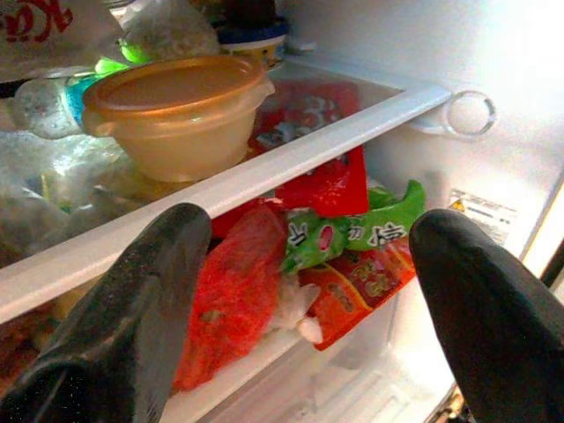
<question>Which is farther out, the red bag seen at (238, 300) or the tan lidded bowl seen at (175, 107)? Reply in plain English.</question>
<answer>My answer is the red bag.</answer>
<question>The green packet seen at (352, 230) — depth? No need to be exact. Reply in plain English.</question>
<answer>The camera is 373 millimeters from the green packet seen at (352, 230).</answer>
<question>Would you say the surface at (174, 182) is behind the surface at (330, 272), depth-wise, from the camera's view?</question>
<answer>no</answer>
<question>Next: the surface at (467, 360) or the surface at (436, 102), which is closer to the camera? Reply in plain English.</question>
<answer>The surface at (467, 360) is in front.</answer>
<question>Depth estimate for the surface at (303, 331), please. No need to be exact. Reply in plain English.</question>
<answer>366 millimeters, roughly.</answer>
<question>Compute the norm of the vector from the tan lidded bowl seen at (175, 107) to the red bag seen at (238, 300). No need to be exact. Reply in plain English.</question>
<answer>Somewhere around 184 millimeters.</answer>
